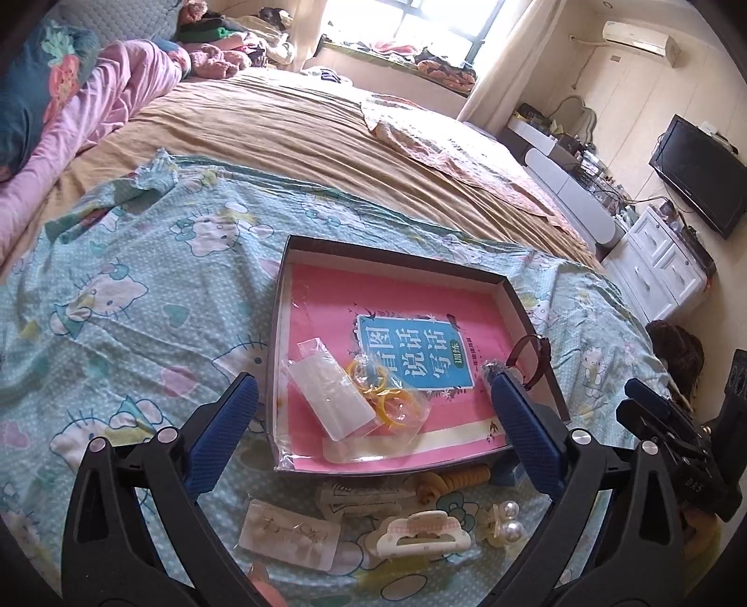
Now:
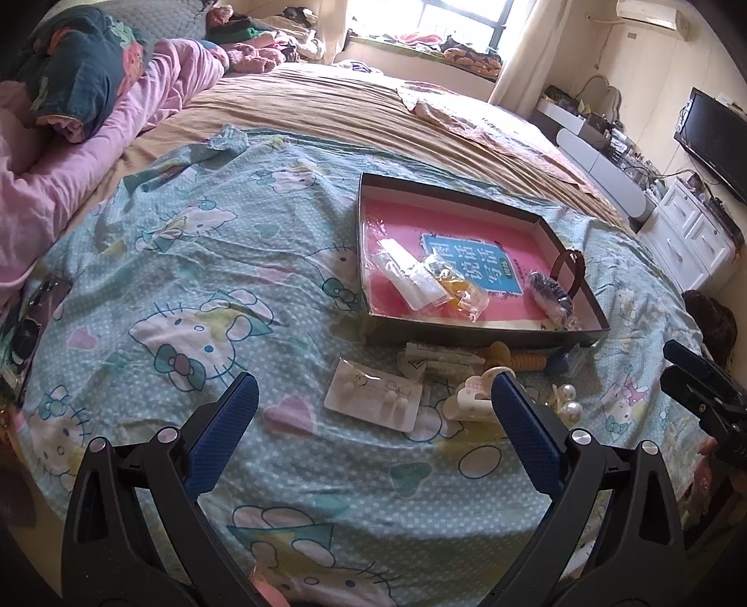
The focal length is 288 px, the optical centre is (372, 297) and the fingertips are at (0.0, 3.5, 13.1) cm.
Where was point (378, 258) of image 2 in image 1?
[296, 369]
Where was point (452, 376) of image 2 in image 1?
[376, 512]
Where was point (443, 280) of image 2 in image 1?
[374, 395]
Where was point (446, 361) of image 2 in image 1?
[368, 504]
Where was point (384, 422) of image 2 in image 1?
[300, 562]
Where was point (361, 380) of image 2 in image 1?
[273, 527]
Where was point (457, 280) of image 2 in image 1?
[391, 390]
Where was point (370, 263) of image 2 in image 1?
[288, 372]
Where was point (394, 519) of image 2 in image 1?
out of view
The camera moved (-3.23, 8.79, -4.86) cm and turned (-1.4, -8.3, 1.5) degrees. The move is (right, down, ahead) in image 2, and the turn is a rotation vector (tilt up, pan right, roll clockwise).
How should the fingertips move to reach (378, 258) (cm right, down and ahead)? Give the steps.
Same point in image 1: (296, 369)
Lens distortion: small
Without the rotation = (296, 369) rotated by (1.4, 8.3, -1.5) degrees = (341, 361)
Shift in y = 361 - 258 = 103 px
Pixels from centre = 361 - 297 = 64 px
Depth = (focal length · move down - pixels from centre · move ahead) / shift = (288 · 8.79 - 64 · (-4.86)) / 103 = (2531.52 - (-311.04)) / 103 = 2842.56 / 103 = 27.6 cm
Right of the camera = (x - centre x) · depth / focal length = (378 - 372) · 27.6 / 288 = 0.6 cm
Down from the camera = (y - centre y) · depth / focal length = (258 - 297) · 27.6 / 288 = -3.7 cm
From the fingertips = (right, down, depth) - fingertips = (0.6, -3.7, 27.6) - (0.0, 3.5, 13.1) = (0.6, -7.2, 14.5) cm
Between the fingers? no
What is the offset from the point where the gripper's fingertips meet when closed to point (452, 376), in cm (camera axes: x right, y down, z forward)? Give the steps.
Same point in image 1: (376, 512)
Lens distortion: too large to triangulate
Estimated depth ≈ 21.3 cm
Right of the camera ≈ 6.2 cm
Down from the camera ≈ 6.1 cm
From the fingertips = (right, down, depth) - fingertips = (6.2, 6.1, 21.3) - (0.0, 3.5, 13.1) = (6.2, 2.6, 8.2) cm
Between the fingers? no
